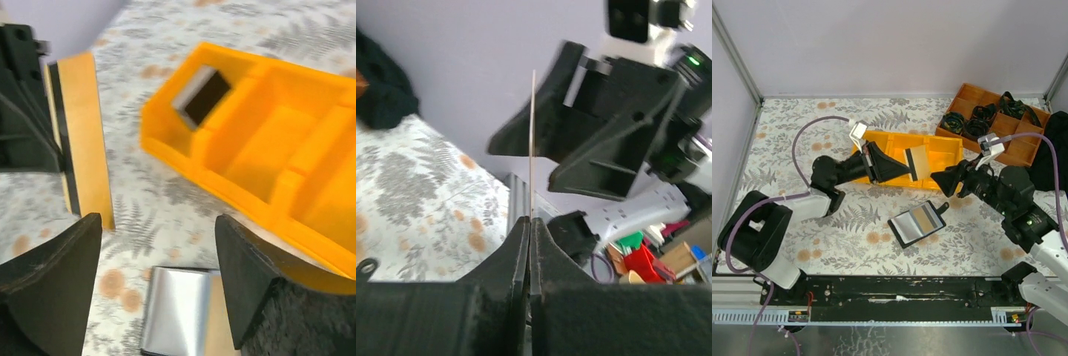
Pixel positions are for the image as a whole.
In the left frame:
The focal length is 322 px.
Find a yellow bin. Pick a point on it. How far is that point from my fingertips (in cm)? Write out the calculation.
Where the fingertips would meet: pixel (158, 221), depth ~ 14.9 cm
Yellow bin: pixel (317, 156), depth ~ 31.5 cm
Ahead = object depth - fingertip depth = 31.5 - 14.9 = 16.6 cm
Right of the fingertips ~ 15.6 cm
Down from the fingertips ~ -4.3 cm
Total distance = sqrt(ahead**2 + right**2 + down**2) = sqrt(16.6**2 + 15.6**2 + (-4.3)**2) = 23.2 cm
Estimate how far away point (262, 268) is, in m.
0.084
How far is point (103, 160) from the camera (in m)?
0.173
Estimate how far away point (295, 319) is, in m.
0.062
